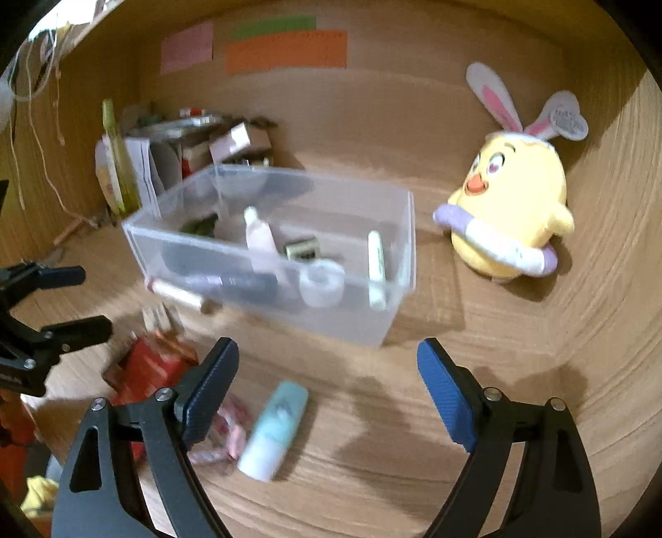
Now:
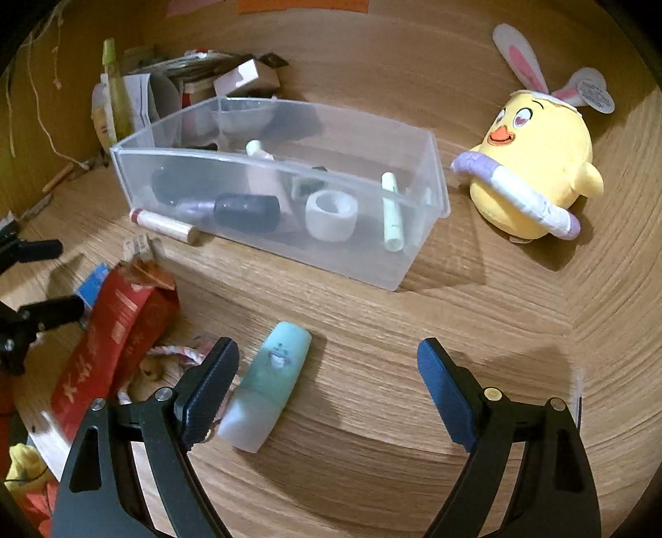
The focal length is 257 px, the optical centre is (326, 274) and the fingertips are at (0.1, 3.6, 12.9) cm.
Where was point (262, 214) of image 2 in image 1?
[262, 289]
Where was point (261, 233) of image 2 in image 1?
[263, 304]
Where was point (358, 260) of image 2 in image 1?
[346, 322]
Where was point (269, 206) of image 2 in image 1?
[269, 282]
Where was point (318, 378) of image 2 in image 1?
[315, 424]
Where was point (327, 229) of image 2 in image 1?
[319, 299]
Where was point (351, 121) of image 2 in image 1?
[338, 185]
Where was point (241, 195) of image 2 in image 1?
[243, 271]
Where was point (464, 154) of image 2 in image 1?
[442, 207]
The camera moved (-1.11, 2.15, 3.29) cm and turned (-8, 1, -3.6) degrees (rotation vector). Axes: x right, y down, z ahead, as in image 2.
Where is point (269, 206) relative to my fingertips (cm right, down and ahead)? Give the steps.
Match in image 1: (269, 282)
Lens distortion: too large to triangulate
Depth ≈ 14.8 cm
Right of the camera ≈ -3.4 cm
Down from the camera ≈ -4.1 cm
Offset = (right, down, depth) - fingertips = (-3.4, -4.1, 14.8) - (0.1, 3.6, 12.9) = (-3.5, -7.7, 1.9) cm
Between the fingers? no
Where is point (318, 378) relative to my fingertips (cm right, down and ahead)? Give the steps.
Match in image 1: (315, 424)
Lens distortion: too large to triangulate
Depth ≈ 12.9 cm
Right of the camera ≈ -0.5 cm
Down from the camera ≈ 5.5 cm
Offset = (right, down, depth) - fingertips = (-0.5, 5.5, 12.9) - (0.1, 3.6, 12.9) = (-0.6, 1.9, 0.0) cm
Between the fingers? no
